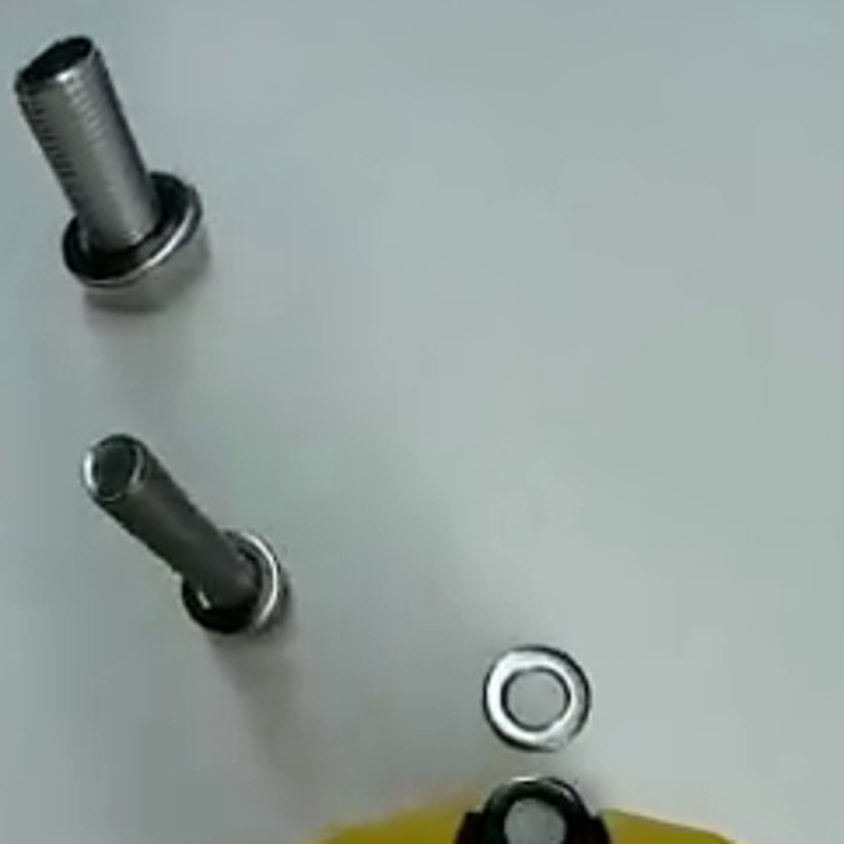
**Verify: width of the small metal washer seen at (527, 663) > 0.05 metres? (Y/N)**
N

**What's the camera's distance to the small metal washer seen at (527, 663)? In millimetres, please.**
About 134 millimetres

